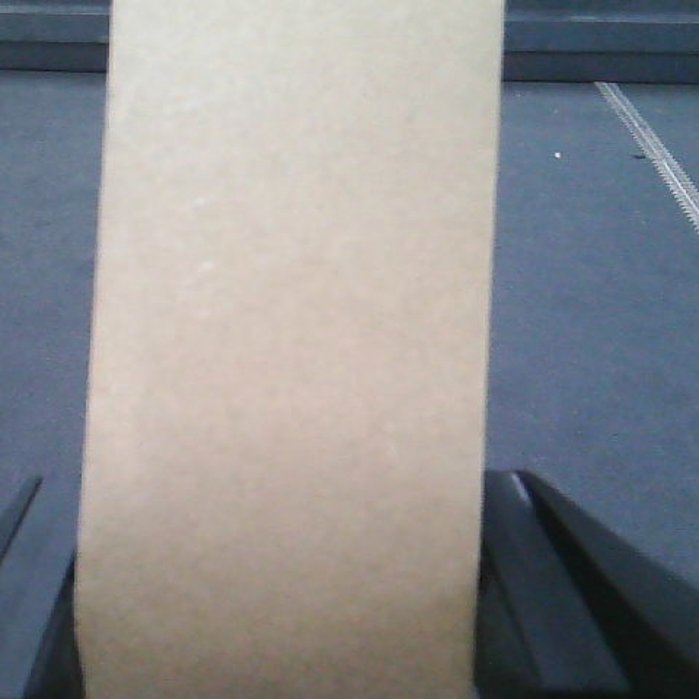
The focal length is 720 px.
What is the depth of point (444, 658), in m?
0.09
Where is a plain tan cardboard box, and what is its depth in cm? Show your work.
Position in the image: (290, 364)
Opposite edges: (92, 340), (487, 358)
Span in pixels = sqrt((487 - 92)^2 + (358 - 340)^2) = 395 px
Actual span ≈ 4.7 cm
Distance from the camera = focal length * actual span / span in pixels = 720 * 4.7 / 395 = 8.6 cm
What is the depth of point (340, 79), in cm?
8.6
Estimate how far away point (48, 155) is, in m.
0.86
